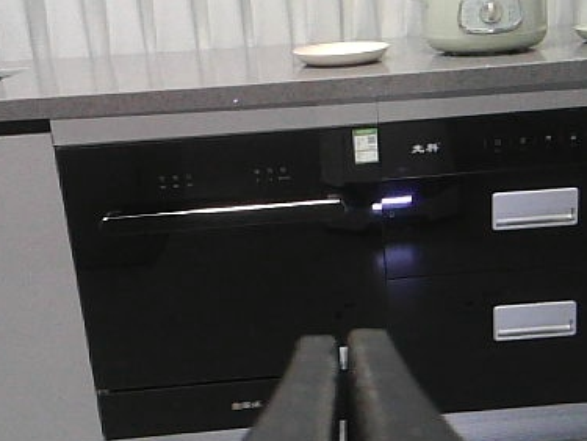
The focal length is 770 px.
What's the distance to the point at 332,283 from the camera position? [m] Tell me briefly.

About 1.51 m.

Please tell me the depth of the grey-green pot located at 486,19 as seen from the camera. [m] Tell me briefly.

1.43 m from the camera.

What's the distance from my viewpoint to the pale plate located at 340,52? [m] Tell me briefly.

About 1.63 m.

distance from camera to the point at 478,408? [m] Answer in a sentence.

Its depth is about 1.61 m.

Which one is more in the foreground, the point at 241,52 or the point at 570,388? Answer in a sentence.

The point at 570,388 is closer.

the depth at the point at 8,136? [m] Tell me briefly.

Around 1.41 m.

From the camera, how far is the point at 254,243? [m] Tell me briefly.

Roughly 1.48 m from the viewpoint.

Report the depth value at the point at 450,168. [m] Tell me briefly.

1.43 m or so.

